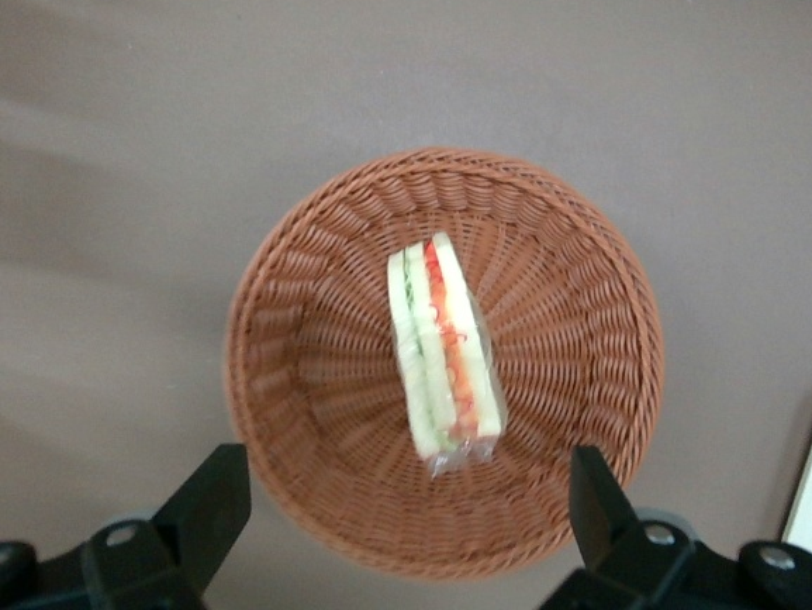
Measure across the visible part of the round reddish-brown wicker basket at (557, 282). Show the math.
Physical size: about 28.8 cm
Edge pixels: (289, 515), (596, 208)
Size in pixels = sqrt((596 - 289)^2 + (515 - 208)^2) = 434 px
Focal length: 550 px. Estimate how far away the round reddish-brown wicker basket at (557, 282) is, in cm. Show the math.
Depth = focal length * physical size / size in pixels = 550 * 28.8 / 434 = 36.5 cm
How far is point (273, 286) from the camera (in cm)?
36.5
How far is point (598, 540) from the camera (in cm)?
11.7
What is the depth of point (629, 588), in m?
0.085
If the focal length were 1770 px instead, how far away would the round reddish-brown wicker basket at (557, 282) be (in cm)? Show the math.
Depth = focal length * physical size / size in pixels = 1770 * 28.8 / 434 = 117.5 cm
